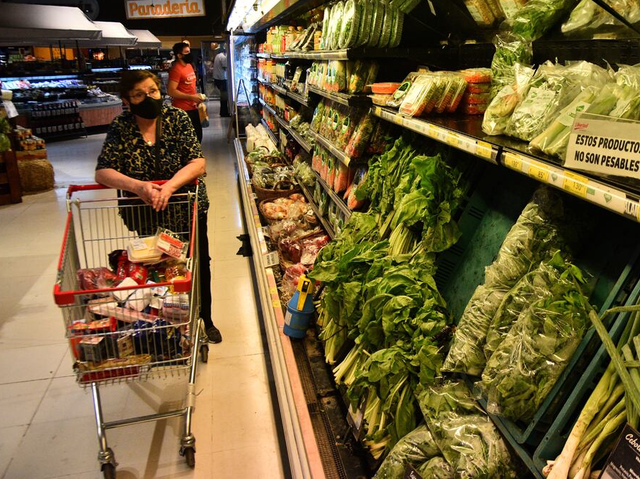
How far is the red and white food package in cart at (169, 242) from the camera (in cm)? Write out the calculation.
Endpoints: (156, 235), (187, 251)
Physical span ~ 16.1 cm
Apparent span = sqrt((187 - 156)**2 + (251 - 235)**2) = 35 px
Focal length ~ 520 px
Distance = focal length * physical span / apparent span = 520 * 16.1 / 35 = 239.2 cm
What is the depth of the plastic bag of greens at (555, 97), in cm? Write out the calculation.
Endpoints: (505, 134), (586, 61)
Physical span ~ 33.0 cm
Apparent span = sqrt((586 - 505)**2 + (134 - 61)**2) = 109 px
Distance = focal length * physical span / apparent span = 520 * 33.0 / 109 = 157.4 cm
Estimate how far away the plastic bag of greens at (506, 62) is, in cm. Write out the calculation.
Endpoints: (498, 32), (491, 99)
Physical span ~ 26.5 cm
Apparent span = sqrt((498 - 491)**2 + (99 - 32)**2) = 67 px
Distance = focal length * physical span / apparent span = 520 * 26.5 / 67 = 205.7 cm
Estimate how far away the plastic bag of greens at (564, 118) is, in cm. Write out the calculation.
Endpoints: (610, 67), (542, 153)
Physical span ~ 29.7 cm
Apparent span = sqrt((610 - 542)**2 + (153 - 67)**2) = 110 px
Distance = focal length * physical span / apparent span = 520 * 29.7 / 110 = 140.4 cm
